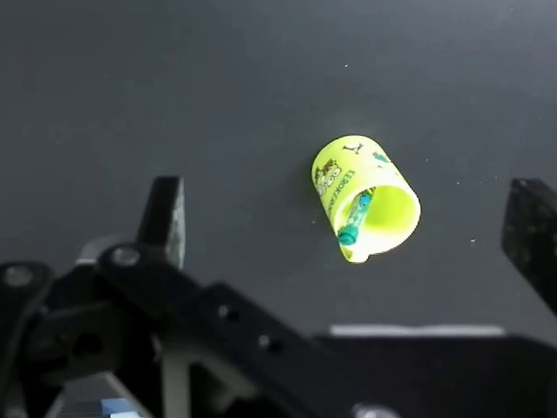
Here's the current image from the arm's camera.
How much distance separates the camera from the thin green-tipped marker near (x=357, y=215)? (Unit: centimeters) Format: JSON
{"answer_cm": 58.8}
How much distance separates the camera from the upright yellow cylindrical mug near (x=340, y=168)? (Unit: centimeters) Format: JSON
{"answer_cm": 60.3}
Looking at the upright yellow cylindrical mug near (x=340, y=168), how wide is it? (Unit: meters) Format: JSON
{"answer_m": 0.082}
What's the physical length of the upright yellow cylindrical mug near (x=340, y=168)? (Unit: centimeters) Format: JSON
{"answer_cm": 12.5}
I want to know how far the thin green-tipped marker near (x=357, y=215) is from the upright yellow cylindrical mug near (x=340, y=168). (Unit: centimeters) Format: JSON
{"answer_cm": 5.0}
